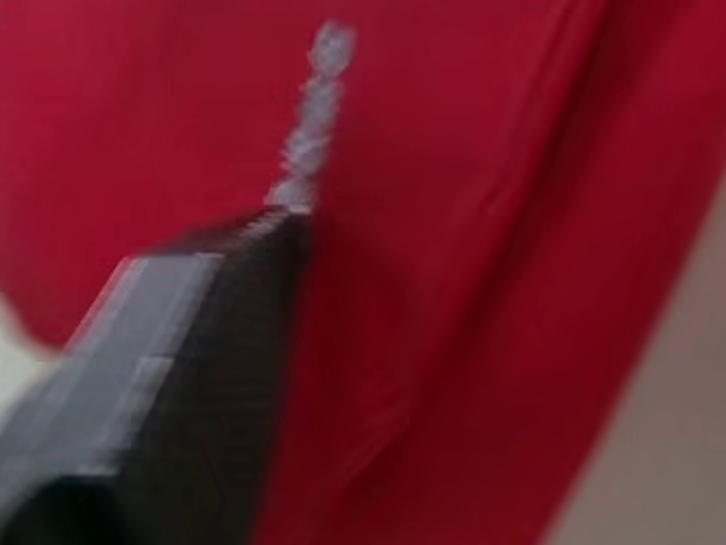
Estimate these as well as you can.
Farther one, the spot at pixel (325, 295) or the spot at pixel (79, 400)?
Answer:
The spot at pixel (325, 295) sits farther back.
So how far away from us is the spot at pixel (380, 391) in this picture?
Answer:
Its depth is about 3.7 in.
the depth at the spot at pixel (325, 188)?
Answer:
The camera is 4.0 in from the spot at pixel (325, 188).
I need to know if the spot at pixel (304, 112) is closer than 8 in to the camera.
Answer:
Yep.
